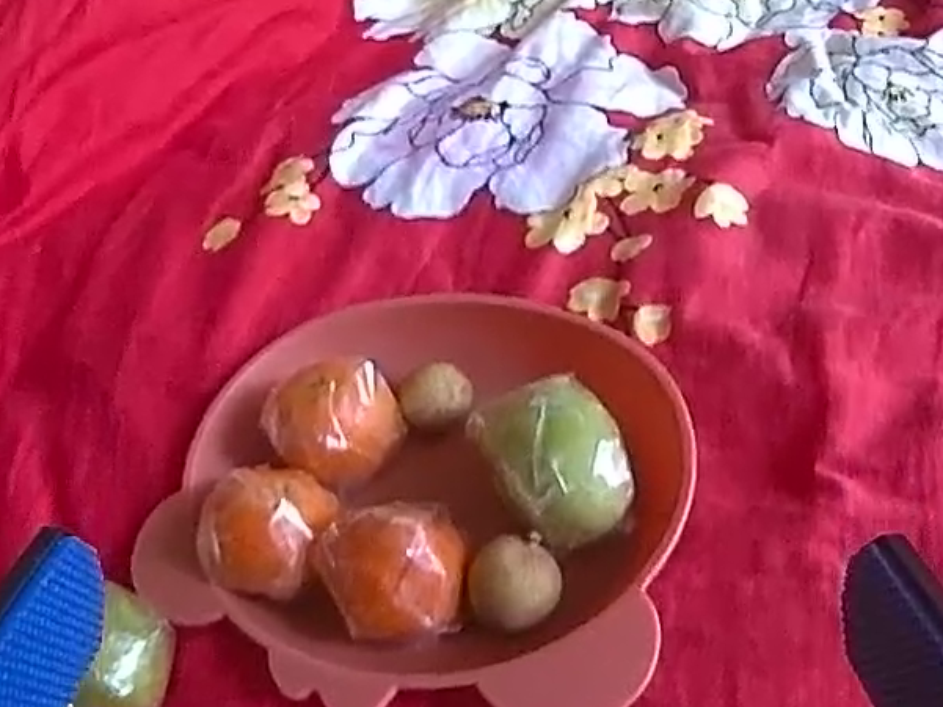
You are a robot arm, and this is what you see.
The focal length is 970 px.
Should a claim that the pink bowl @ (573, 670) takes up more space than the green fruit @ (556, 450) be corrected? Answer: No
Suppose the pink bowl @ (573, 670) exactly fills one box and the green fruit @ (556, 450) exactly fills another. Which box holds the pink bowl @ (573, 670), the bigger box or the smaller box? Answer: The bigger box
